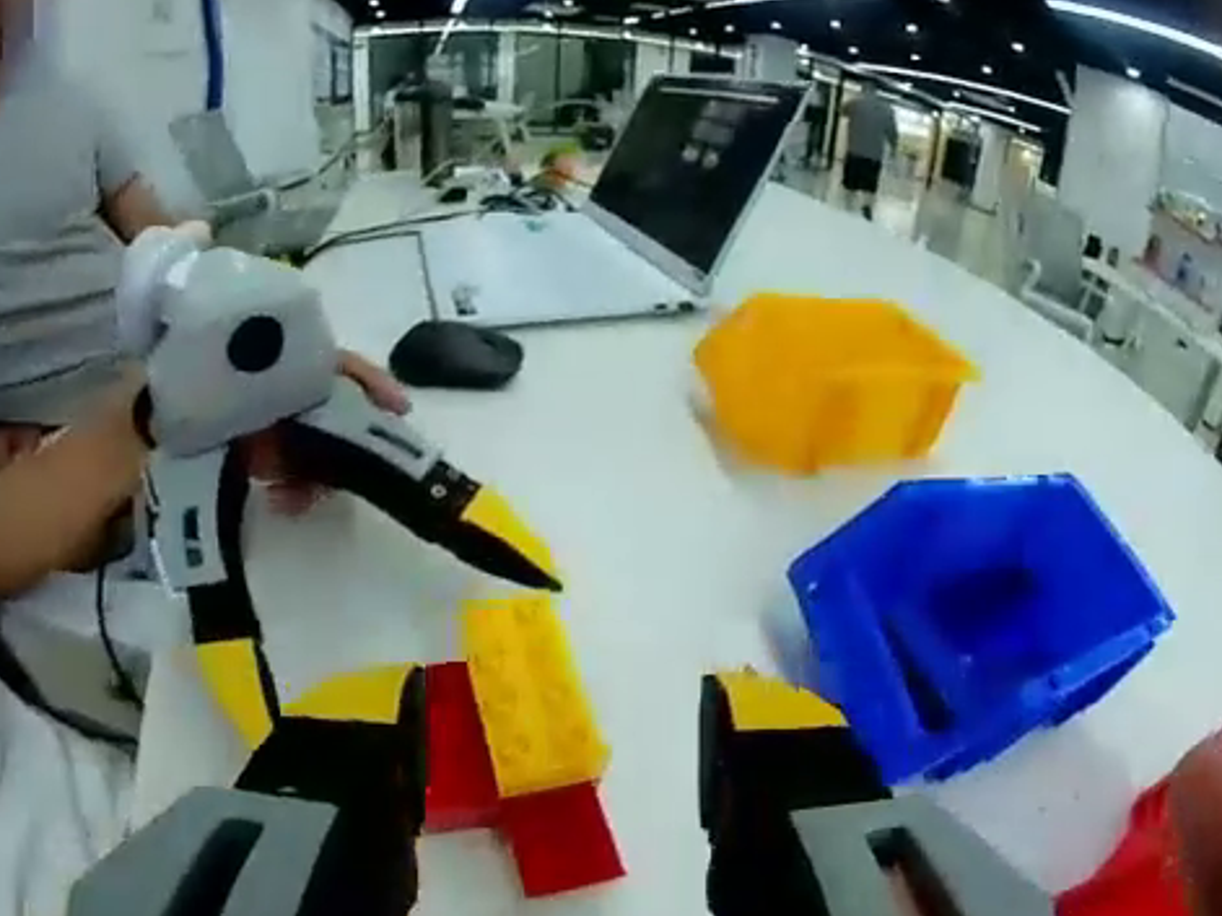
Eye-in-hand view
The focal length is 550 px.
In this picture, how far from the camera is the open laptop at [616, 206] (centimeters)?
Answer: 67.1cm
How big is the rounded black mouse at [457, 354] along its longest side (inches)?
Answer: 3.7in
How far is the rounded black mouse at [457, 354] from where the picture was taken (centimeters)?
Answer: 37.4cm
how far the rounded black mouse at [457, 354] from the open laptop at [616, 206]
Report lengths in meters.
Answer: 0.401m
